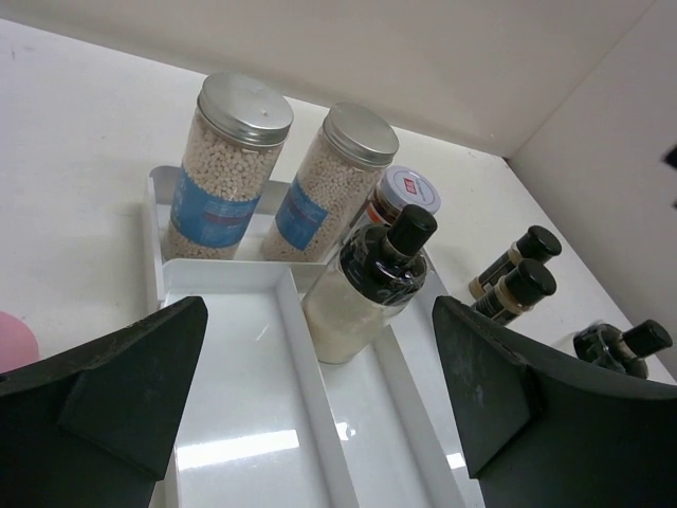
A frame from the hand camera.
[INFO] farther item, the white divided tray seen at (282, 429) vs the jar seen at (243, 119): the white divided tray
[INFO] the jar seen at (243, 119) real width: 5.4 centimetres
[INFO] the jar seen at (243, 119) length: 13.2 centimetres
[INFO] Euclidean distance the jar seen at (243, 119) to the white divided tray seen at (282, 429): 20.7 centimetres
